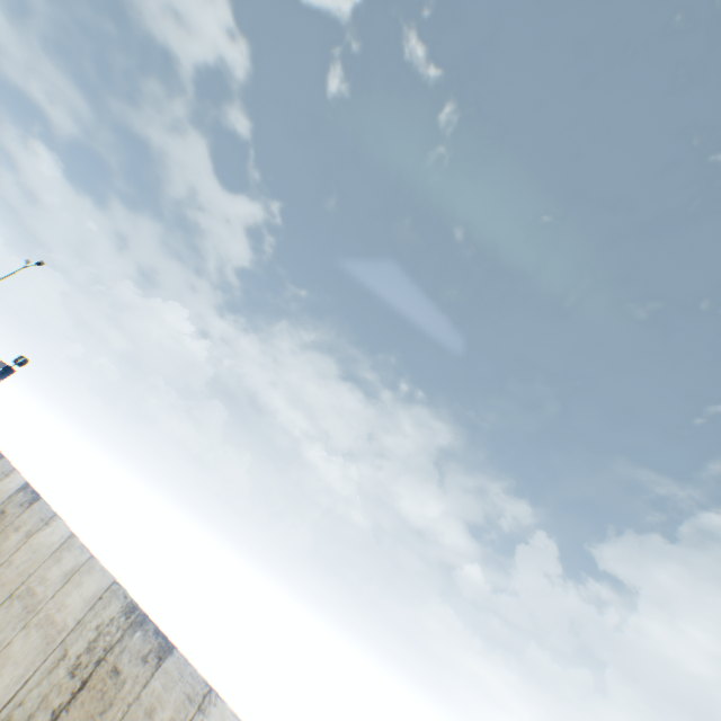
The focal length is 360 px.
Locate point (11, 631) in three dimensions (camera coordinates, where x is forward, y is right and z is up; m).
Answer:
(8.12, -7.85, -6.10)

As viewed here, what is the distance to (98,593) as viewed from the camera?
826 cm

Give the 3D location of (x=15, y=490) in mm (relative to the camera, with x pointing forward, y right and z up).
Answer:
(11492, -11007, -4148)

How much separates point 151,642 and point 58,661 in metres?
2.10

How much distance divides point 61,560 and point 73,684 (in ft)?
10.4

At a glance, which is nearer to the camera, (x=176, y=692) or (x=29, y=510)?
(x=176, y=692)

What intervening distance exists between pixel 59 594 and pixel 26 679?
1.56m

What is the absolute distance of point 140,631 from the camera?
7.42 metres

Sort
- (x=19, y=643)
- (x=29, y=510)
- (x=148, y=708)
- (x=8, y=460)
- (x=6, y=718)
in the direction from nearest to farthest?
(x=148, y=708)
(x=6, y=718)
(x=19, y=643)
(x=29, y=510)
(x=8, y=460)

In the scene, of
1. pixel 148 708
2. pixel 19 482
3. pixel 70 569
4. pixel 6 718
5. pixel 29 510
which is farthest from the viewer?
pixel 19 482

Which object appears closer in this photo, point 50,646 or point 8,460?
point 50,646

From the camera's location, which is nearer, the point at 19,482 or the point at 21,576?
the point at 21,576

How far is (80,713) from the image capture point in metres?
6.64

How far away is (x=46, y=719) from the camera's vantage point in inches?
264

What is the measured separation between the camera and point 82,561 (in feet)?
29.4

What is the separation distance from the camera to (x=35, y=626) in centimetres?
805

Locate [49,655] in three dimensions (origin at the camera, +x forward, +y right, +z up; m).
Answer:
(7.54, -6.51, -6.16)

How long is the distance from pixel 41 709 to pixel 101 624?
4.61 feet

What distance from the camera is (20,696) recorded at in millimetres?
7098

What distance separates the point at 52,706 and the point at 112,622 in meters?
1.41

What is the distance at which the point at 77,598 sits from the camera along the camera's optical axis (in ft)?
27.2

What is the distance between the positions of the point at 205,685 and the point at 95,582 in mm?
4028

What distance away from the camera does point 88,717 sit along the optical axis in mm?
6570
